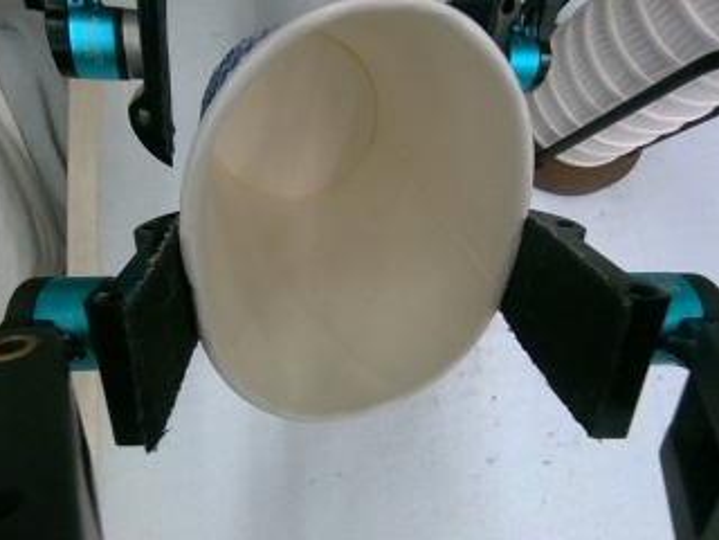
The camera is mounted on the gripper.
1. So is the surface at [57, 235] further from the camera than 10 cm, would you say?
yes
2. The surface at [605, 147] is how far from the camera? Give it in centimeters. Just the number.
27.2
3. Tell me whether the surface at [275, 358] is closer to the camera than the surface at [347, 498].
yes
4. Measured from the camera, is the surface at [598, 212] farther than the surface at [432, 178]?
yes
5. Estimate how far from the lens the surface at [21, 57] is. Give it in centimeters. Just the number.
28.9
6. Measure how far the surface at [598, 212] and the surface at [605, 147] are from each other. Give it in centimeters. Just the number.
4.8
